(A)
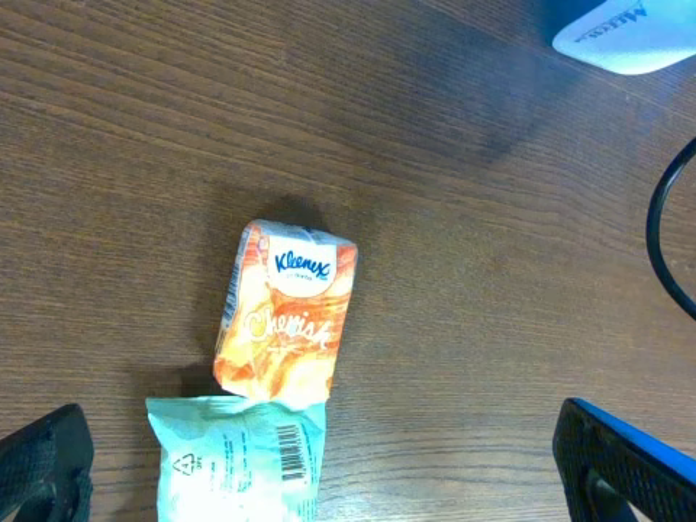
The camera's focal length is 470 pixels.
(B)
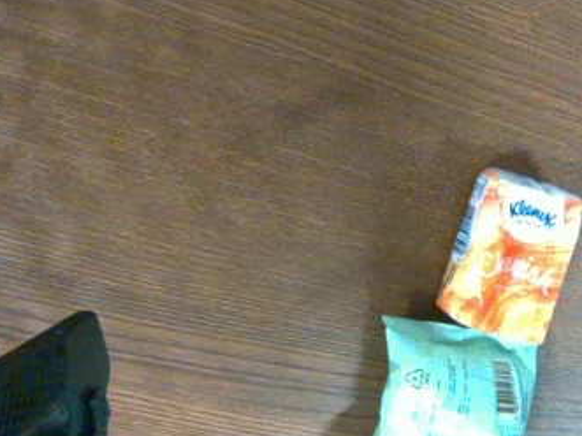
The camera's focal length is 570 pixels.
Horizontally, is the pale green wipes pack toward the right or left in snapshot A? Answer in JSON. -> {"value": "left"}
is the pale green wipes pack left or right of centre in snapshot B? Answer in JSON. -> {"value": "right"}
